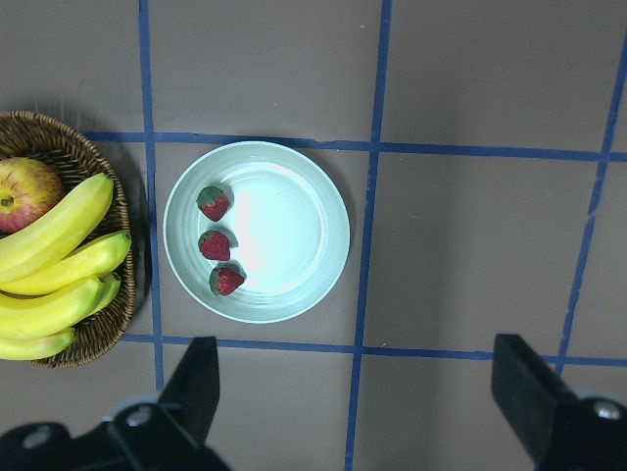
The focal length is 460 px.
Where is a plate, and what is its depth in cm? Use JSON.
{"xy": [299, 226], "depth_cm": 49.8}
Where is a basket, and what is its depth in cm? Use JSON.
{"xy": [103, 335], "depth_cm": 51.2}
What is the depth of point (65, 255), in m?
0.446
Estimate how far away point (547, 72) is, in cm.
45.7
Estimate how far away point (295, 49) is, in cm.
45.9
